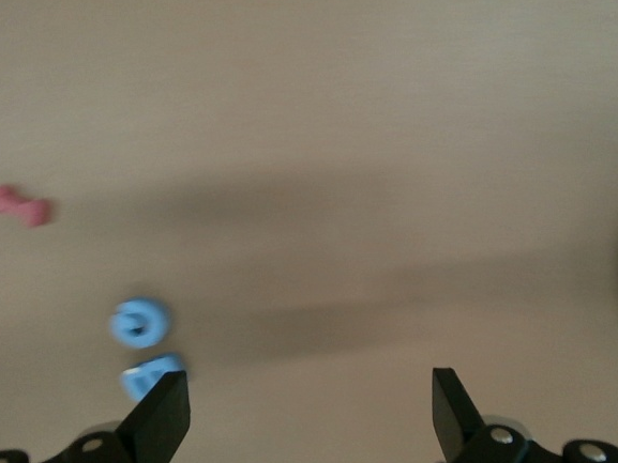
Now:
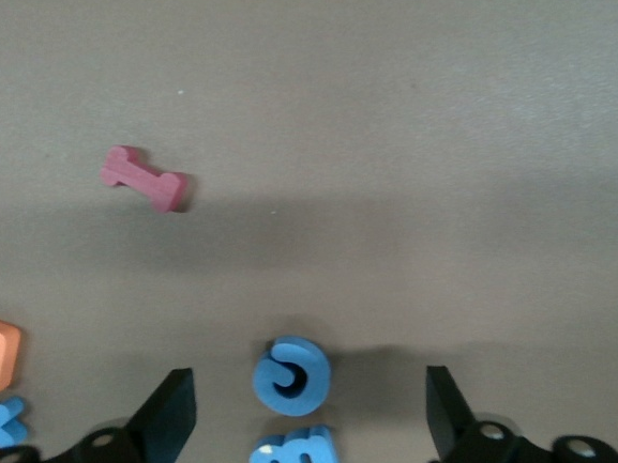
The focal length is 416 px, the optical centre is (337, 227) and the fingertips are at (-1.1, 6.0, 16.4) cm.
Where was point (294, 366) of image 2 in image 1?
[139, 315]
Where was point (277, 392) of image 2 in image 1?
[131, 333]
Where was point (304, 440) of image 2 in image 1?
[154, 361]
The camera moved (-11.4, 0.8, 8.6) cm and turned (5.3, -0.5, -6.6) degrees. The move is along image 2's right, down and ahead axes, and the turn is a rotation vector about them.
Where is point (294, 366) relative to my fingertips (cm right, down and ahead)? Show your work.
Match in image 1: (139, 315)
Lens distortion: small
Without the rotation = (139, 315) rotated by (-5.3, 0.5, 6.6) degrees = (128, 332)
Parallax in x = 128 - 294 = -166 px
Pixels from centre = 128 - 337 = -209 px
Depth = (focal length × move right - pixels from centre × move ahead) / parallax = (416 × (-11.4) - (-209) × 8.6) / (-166) = (-4742.4 - (-1797.4)) / (-166) = -2945 / (-166) = 17.7 cm
Right of the camera = (x - centre x) × depth / focal length = (294 - 337) × 17.7 / 416 = -1.8 cm
Down from the camera = (y - centre y) × depth / focal length = (366 - 227) × 17.7 / 416 = 5.9 cm
From the fingertips = (right, down, depth) - fingertips = (-1.8, 5.9, 17.7) - (-1.1, 6.0, 16.4) = (-0.7, -0.1, 1.3) cm
Between the fingers? maybe
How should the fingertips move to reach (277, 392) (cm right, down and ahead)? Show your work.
Match in image 1: (131, 333)
Lens distortion: small
Without the rotation = (131, 333) rotated by (-5.3, 0.5, 6.6) degrees = (117, 349)
Parallax in x = 117 - 277 = -160 px
Pixels from centre = 117 - 337 = -220 px
Depth = (focal length × move right - pixels from centre × move ahead) / parallax = (416 × (-11.4) - (-220) × 8.6) / (-160) = (-4742.4 - (-1892)) / (-160) = -2850.4 / (-160) = 17.8 cm
Right of the camera = (x - centre x) × depth / focal length = (277 - 337) × 17.8 / 416 = -2.6 cm
Down from the camera = (y - centre y) × depth / focal length = (392 - 227) × 17.8 / 416 = 7.1 cm
From the fingertips = (right, down, depth) - fingertips = (-2.6, 7.1, 17.8) - (-1.1, 6.0, 16.4) = (-1.5, 1.1, 1.4) cm
Between the fingers? maybe
